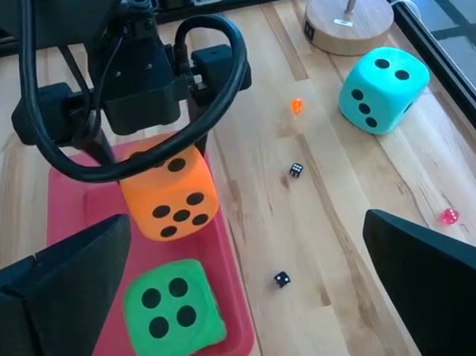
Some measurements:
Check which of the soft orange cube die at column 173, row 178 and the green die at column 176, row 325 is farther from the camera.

The green die.

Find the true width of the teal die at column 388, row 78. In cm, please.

Approximately 8.3 centimetres.

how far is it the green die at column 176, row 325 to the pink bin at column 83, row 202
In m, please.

Approximately 0.228 metres.

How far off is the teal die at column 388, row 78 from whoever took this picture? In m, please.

Approximately 0.393 metres.

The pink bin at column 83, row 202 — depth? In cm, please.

Approximately 42.6 centimetres.

